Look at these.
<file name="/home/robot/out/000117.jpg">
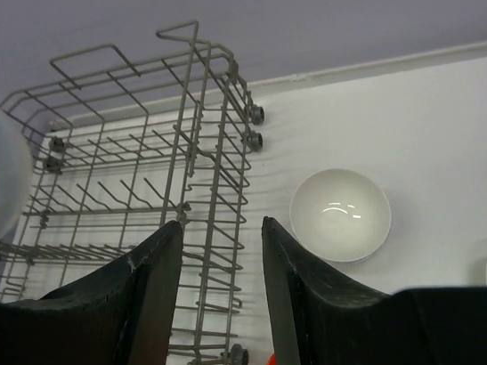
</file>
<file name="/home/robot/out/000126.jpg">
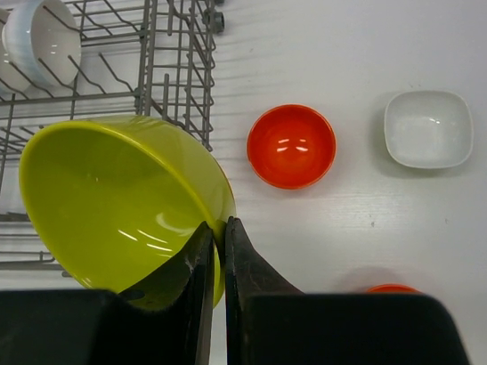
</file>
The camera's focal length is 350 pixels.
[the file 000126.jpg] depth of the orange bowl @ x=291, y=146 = 47.9 centimeters
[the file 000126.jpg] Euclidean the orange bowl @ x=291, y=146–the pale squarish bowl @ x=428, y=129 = 18.2 centimeters
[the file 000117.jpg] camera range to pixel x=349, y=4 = 48.7 centimeters
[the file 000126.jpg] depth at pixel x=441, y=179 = 46.6 centimeters
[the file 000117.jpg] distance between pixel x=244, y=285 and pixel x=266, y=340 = 8.1 centimeters
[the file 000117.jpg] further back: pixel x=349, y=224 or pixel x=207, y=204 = pixel x=207, y=204
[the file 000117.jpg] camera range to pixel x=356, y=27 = 52.4 centimeters
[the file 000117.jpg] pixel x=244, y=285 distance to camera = 51.7 centimeters
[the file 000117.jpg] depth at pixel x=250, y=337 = 48.6 centimeters
